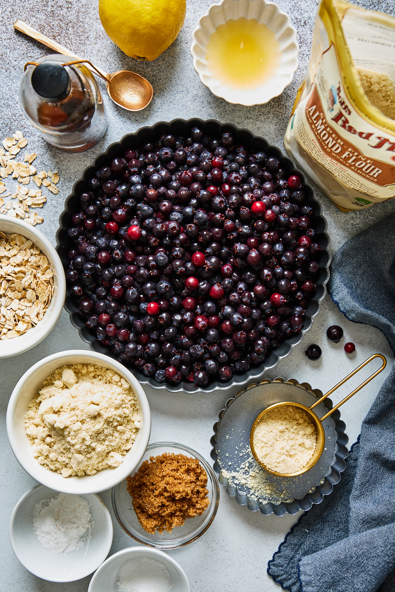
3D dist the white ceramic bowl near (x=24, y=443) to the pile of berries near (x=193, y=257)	204 millimetres
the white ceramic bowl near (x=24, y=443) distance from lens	441 millimetres
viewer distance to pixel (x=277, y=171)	476 millimetres
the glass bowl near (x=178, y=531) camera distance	500 millimetres
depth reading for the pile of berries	461 millimetres
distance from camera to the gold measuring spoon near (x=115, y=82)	499 millimetres
